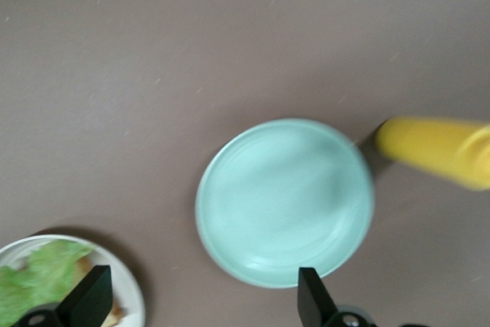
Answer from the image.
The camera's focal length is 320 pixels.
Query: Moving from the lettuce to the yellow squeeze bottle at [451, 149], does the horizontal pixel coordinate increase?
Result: yes
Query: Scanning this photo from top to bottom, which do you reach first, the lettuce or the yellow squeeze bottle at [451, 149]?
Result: the yellow squeeze bottle
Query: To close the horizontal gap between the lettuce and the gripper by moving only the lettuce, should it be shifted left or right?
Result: right
